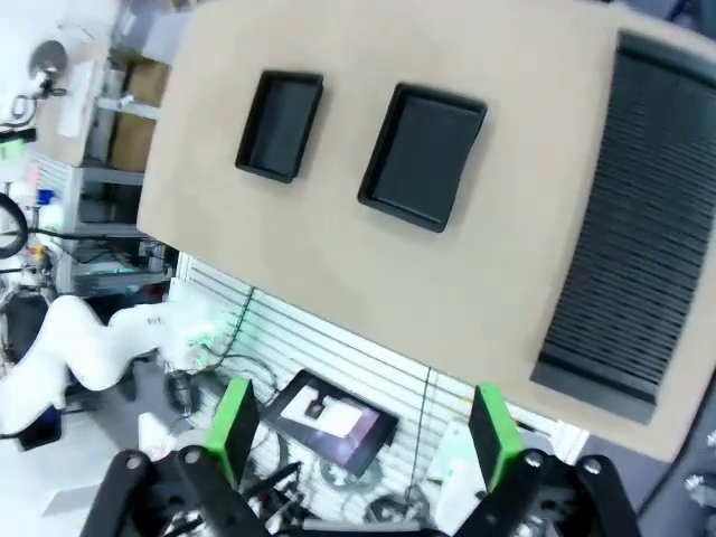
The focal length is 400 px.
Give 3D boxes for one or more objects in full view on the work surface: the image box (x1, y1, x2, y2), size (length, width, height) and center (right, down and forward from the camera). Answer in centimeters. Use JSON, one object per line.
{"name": "black plastic tray", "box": [358, 84, 487, 233], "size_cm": [19.2, 13.6, 2.4], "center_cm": [9.1, -16.3, 54.8]}

